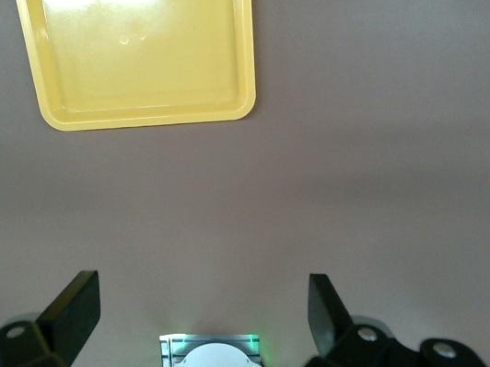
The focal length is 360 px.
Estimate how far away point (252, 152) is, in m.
0.596
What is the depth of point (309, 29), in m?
0.542
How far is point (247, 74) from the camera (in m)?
0.537
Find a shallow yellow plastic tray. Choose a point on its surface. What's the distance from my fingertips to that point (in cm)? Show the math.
Where the fingertips would meet: at (207, 280), depth: about 16.4 cm
Shallow yellow plastic tray: at (137, 25), depth: about 54.0 cm
Ahead = object depth - fingertip depth = 54.0 - 16.4 = 37.6 cm
Right of the fingertips: about -13.1 cm
Down from the fingertips: about -25.0 cm
Straight-line distance = sqrt(ahead^2 + right^2 + down^2) = sqrt(37.6^2 + (-13.1)^2 + (-25.0)^2) = 47.0 cm
